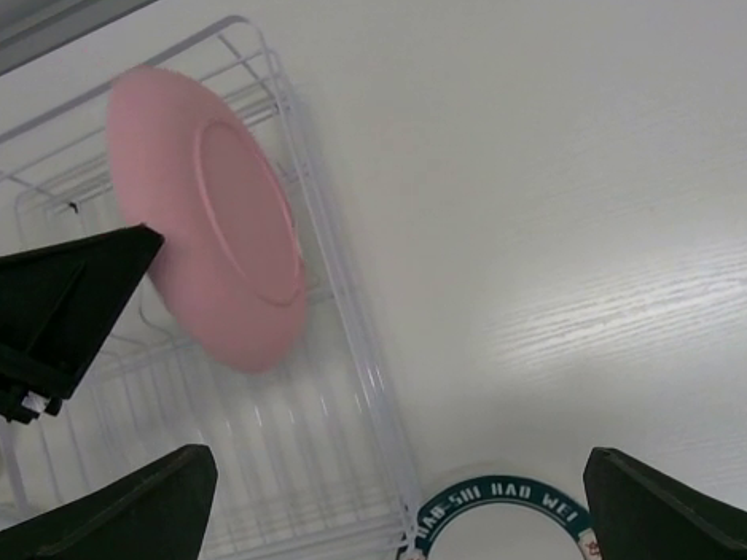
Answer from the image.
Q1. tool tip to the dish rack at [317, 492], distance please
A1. 41.3cm

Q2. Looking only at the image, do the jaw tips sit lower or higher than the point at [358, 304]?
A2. lower

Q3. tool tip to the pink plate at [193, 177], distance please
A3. 26.8cm

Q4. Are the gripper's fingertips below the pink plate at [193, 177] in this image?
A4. yes

